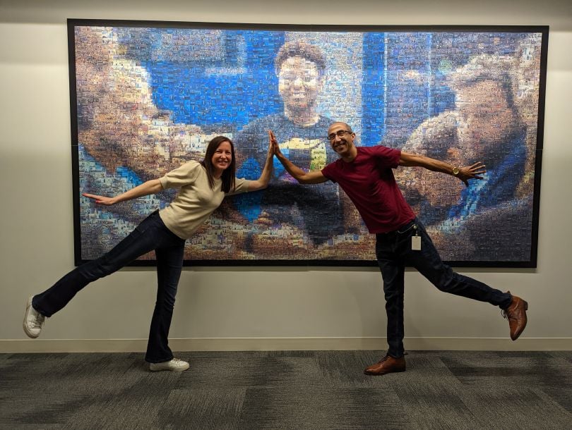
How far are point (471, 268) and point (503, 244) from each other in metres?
0.26

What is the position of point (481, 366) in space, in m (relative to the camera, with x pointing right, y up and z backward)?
(1.21, -0.94, -2.54)

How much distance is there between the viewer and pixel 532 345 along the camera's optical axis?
281cm

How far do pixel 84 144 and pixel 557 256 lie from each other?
10.5 feet

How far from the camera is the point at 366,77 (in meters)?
2.66

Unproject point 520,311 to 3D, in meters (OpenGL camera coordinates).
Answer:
(1.36, -0.56, -2.40)

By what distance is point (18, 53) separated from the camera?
263 cm

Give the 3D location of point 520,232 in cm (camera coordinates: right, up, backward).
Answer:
(156, -12, -275)

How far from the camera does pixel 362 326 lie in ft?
9.20

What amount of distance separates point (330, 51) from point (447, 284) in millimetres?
1612

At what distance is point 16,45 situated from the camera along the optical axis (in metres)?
2.62

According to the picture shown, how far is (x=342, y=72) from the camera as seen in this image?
2.65m

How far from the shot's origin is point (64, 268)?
2.74 m

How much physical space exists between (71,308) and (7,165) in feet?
3.35

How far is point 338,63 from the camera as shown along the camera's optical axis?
265 centimetres

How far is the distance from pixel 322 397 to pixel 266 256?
950 mm

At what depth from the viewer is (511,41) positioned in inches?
104

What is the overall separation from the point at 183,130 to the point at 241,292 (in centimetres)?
113
